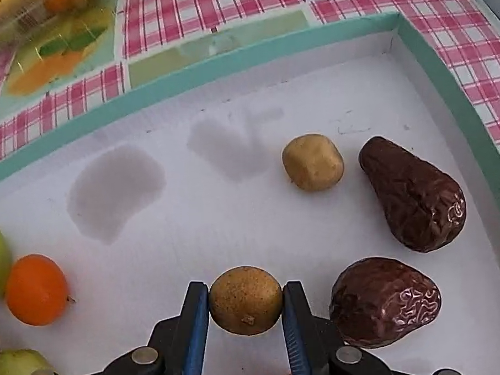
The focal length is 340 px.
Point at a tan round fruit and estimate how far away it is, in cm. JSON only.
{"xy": [244, 297], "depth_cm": 11.2}
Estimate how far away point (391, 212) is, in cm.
12.7
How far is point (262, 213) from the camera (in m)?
0.153
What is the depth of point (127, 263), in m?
0.158
